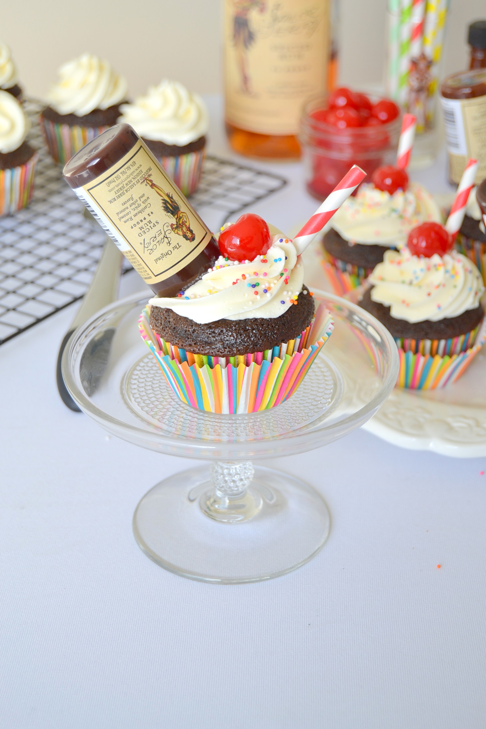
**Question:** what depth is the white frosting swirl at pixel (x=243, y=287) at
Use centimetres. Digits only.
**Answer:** 42.0

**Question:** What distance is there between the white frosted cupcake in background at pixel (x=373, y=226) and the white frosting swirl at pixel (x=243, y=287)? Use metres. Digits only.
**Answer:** 0.189

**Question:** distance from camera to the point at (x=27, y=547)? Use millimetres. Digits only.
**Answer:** 449

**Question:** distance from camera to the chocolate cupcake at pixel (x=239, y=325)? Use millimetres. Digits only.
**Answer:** 425

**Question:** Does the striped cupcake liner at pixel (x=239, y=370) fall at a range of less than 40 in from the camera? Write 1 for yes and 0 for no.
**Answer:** 1

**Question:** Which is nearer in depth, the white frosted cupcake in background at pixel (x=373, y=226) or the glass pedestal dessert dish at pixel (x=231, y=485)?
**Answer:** glass pedestal dessert dish

